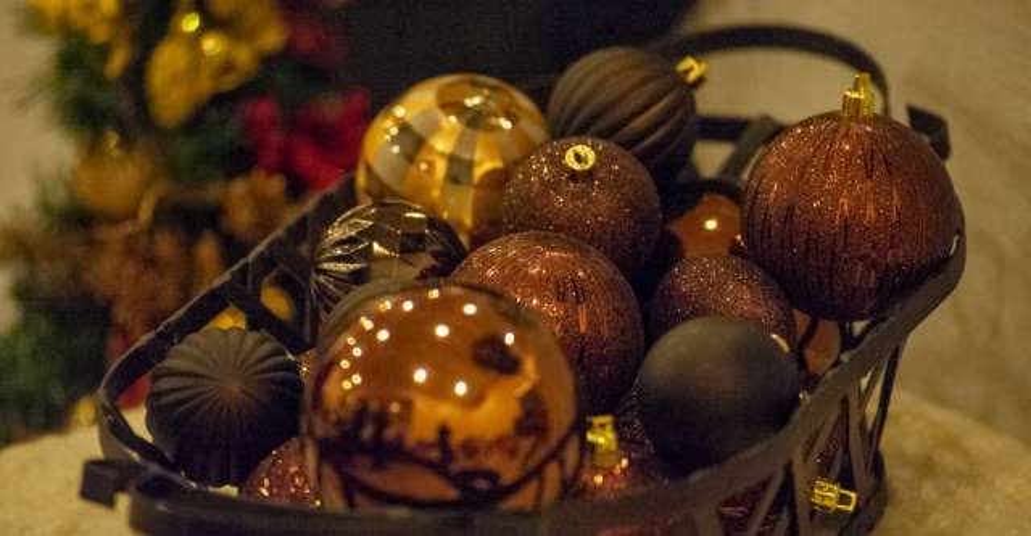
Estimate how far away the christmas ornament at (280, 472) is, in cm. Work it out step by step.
Edge pixels: (240, 492), (315, 492)
Physical span ≈ 2.6 cm
Apparent span = 315 − 240 = 75 px
Focal length ≈ 2190 px
Depth = focal length × physical span ÷ apparent span = 2190 × 2.6 ÷ 75 = 75.9 cm
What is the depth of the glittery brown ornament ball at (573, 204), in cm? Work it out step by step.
Edge pixels: (510, 175), (661, 232)
Physical span ≈ 6.0 cm
Apparent span = √((661 − 510)² + (232 − 175)²) = 161 px
Depth = focal length × physical span ÷ apparent span = 2190 × 6.0 ÷ 161 = 81.6 cm
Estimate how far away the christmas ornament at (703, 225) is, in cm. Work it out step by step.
Edge pixels: (666, 226), (740, 226)
Physical span ≈ 2.9 cm
Apparent span = 740 − 666 = 74 px
Depth = focal length × physical span ÷ apparent span = 2190 × 2.9 ÷ 74 = 85.8 cm
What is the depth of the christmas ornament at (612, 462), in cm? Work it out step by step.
Edge pixels: (610, 414), (610, 498)
Physical span ≈ 2.8 cm
Apparent span = 498 − 414 = 84 px
Depth = focal length × physical span ÷ apparent span = 2190 × 2.8 ÷ 84 = 73.0 cm
